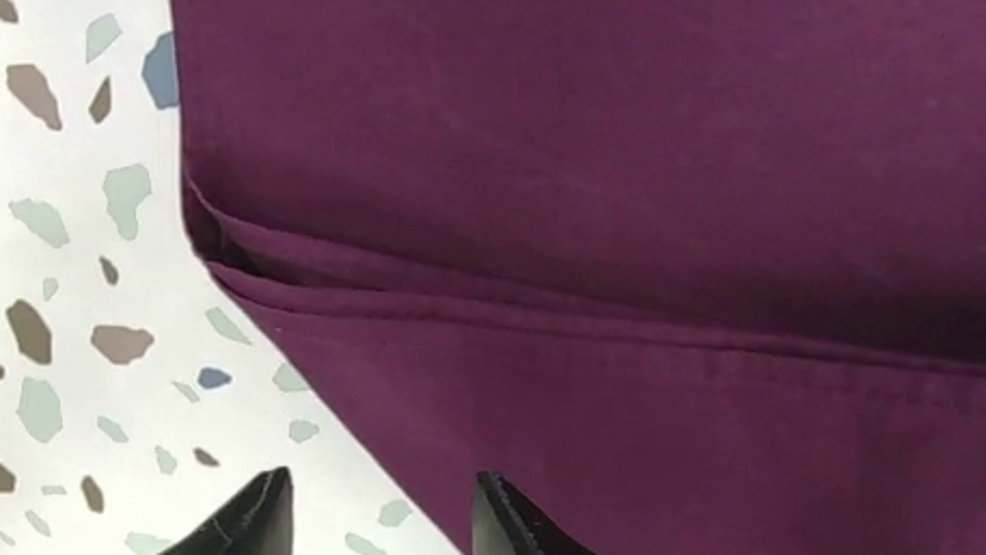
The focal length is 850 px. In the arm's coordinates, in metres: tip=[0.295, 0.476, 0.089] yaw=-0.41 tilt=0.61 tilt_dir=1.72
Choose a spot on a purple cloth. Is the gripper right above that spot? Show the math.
Purple cloth: at (633, 182)
Going straight down, the gripper lands at: (458, 392)
Gap right in the picture ~ 0.032 m
Gap up in the picture ~ 0.046 m
Picture right, in the arm's axes = (cos(yaw), sin(yaw)) = (cos(-0.41), sin(-0.41)) = (0.917, -0.399)
Picture up, in the arm's axes = (-sin(yaw), cos(yaw)) = (0.399, 0.917)
Move = gap right * picture right + gap up * picture up = 0.032 * (0.917, -0.399) + 0.046 * (0.399, 0.917) = (0.048, 0.029) m
New position = tip + move = (0.295, 0.476) + (0.048, 0.029) = (0.343, 0.505) m
Length of the move = sqrt(0.048**2 + 0.029**2) = 0.056 m
Lined up (within 0.02 m)? 0.056 >= 0.02, so no
